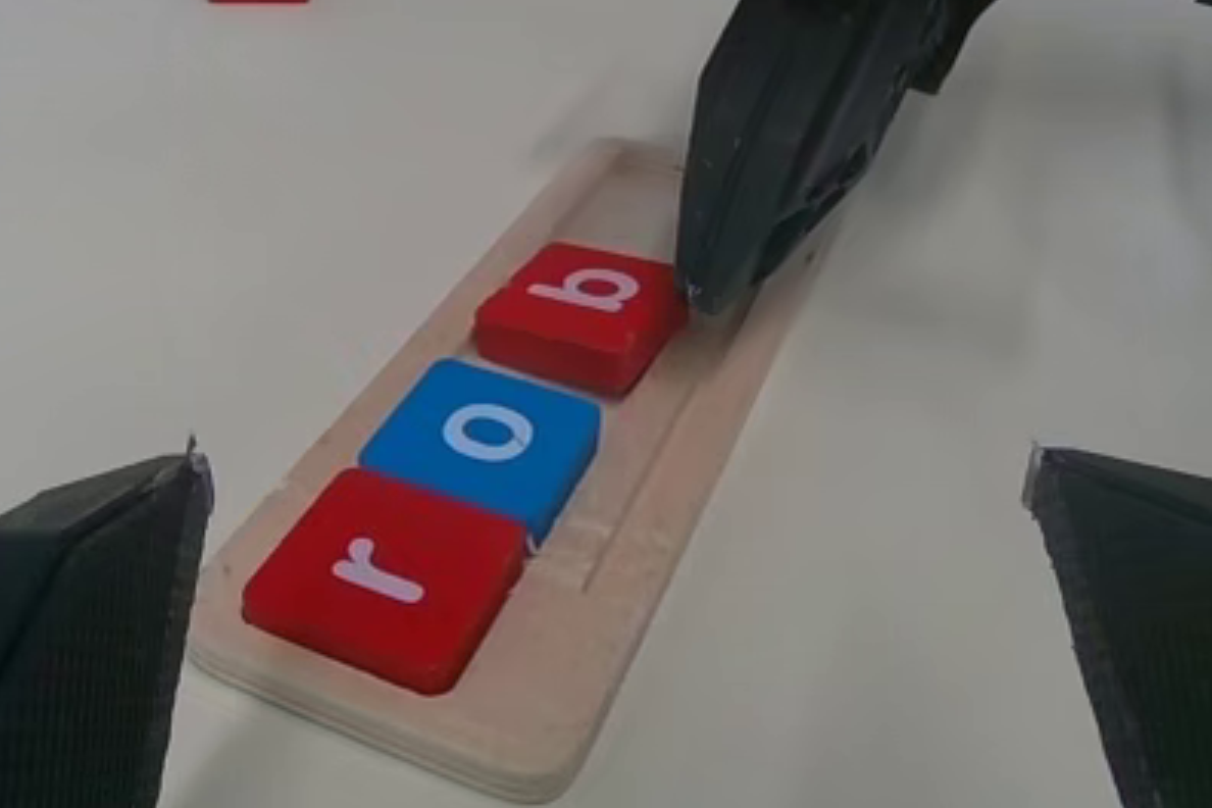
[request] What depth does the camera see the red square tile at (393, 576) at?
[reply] 169 mm
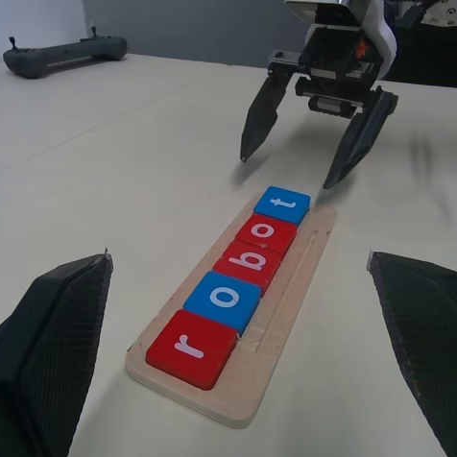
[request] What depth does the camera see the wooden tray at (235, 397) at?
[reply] 150 mm
